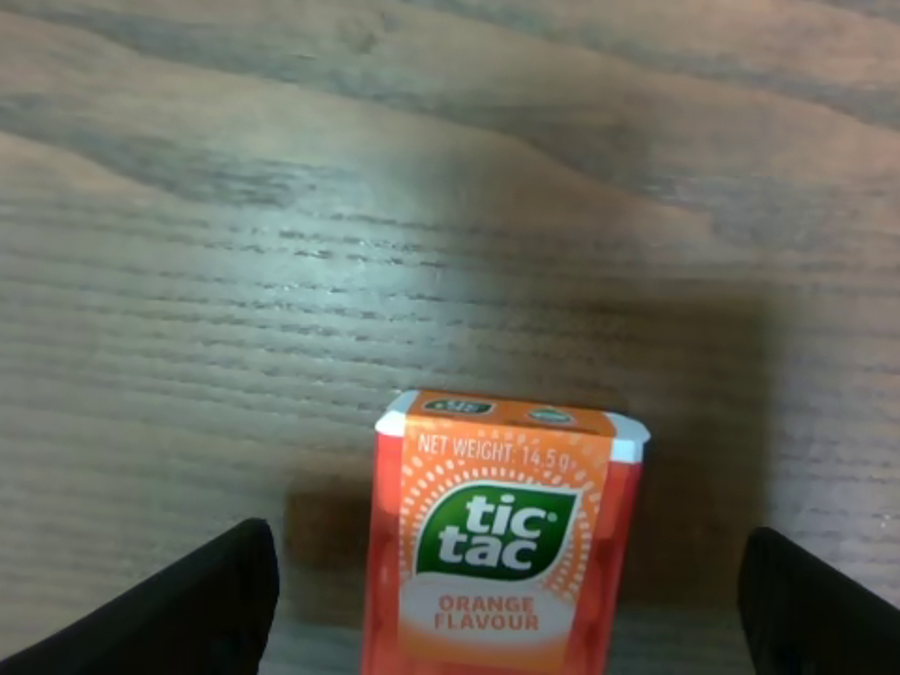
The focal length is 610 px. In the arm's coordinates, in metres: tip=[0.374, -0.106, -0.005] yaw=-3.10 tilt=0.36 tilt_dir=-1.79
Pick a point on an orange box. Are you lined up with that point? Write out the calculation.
Orange box: at (507, 544)
Going straight down, the gripper lands at: (496, 564)
Error right in the image ≈ 0.001 m
Error up in the image ≈ 0.007 m
Image right, in the arm's axes = (cos(yaw), sin(yaw)) = (cos(-3.10), sin(-3.10)) = (-0.999, -0.042)
Image up, in the arm's axes = (-sin(yaw), cos(yaw)) = (0.042, -0.999)
Move = error right × image right + error up × image up = 0.001 × (-0.999, -0.042) + 0.007 × (0.042, -0.999) = (-0.001, -0.007) m
Goal = tip + move = (0.374, -0.106) + (-0.001, -0.007) = (0.373, -0.113) m
Length of the move = √((-0.001)² + (-0.007)²) = 0.007 m
Lined up (within 0.02 m)? 0.007 < 0.02, so yes
